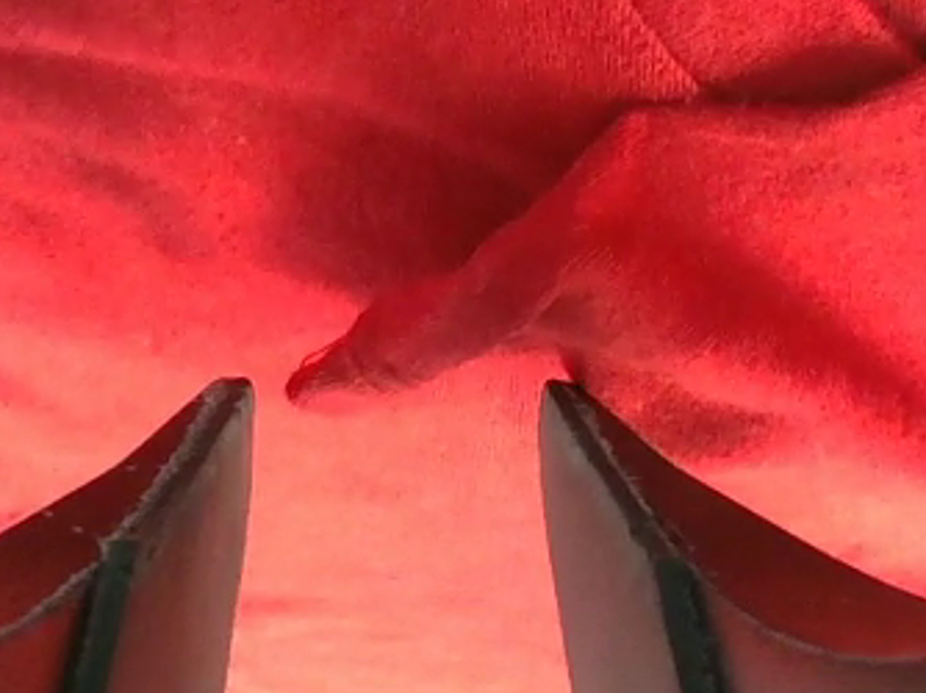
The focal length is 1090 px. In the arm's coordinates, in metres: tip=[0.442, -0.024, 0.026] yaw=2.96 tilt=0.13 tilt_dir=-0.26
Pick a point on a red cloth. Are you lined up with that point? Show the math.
Red cloth: at (719, 1)
Where the gripper would land: (395, 405)
Gap right in the picture ≈ 0.032 m
Gap up in the picture ≈ 0.060 m
Picture right, in the arm's axes = (cos(yaw), sin(yaw)) = (cos(2.96), sin(2.96)) = (-0.984, 0.181)
Picture up, in the arm's axes = (-sin(yaw), cos(yaw)) = (-0.181, -0.984)
Move = gap right × picture right + gap up × picture up = 0.032 × (-0.984, 0.181) + 0.060 × (-0.181, -0.984) = (-0.042, -0.053) m
New position = tip + move = (0.442, -0.024) + (-0.042, -0.053) = (0.400, -0.077) m
Length of the move = √((-0.042)² + (-0.053)²) = 0.068 m
Lined up (within 0.02 m)? 0.068 ≥ 0.02, so no
